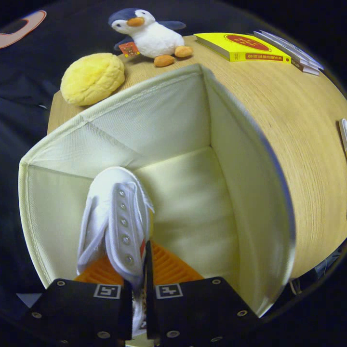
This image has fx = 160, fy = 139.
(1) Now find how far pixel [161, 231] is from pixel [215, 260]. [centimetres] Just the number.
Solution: 10.1
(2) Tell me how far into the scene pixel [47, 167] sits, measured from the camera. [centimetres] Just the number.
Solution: 13.0
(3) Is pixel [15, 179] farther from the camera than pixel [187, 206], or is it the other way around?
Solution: pixel [15, 179]
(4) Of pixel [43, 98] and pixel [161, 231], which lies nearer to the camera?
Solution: pixel [161, 231]
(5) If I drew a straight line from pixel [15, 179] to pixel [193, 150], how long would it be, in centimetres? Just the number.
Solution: 76.1
